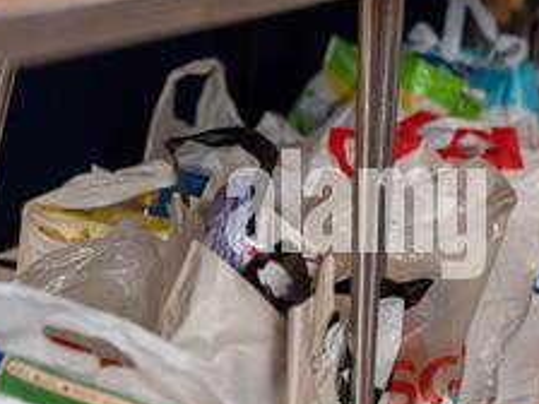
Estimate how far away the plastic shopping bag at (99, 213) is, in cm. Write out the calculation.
Endpoints: (20, 224), (173, 185)
Real size ≈ 17.2 cm
Apparent size = √((173 − 20)² + (224 − 185)²) = 158 px
Focal length ≈ 1890 px
Distance = focal length × real size ÷ apparent size = 1890 × 17.2 ÷ 158 = 205.7 cm
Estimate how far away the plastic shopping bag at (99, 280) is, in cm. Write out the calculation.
Endpoints: (18, 270), (156, 318)
Real size ≈ 13.9 cm
Apparent size = √((156 − 18)² + (318 − 270)²) = 146 px
Distance = focal length × real size ÷ apparent size = 1890 × 13.9 ÷ 146 = 179.9 cm
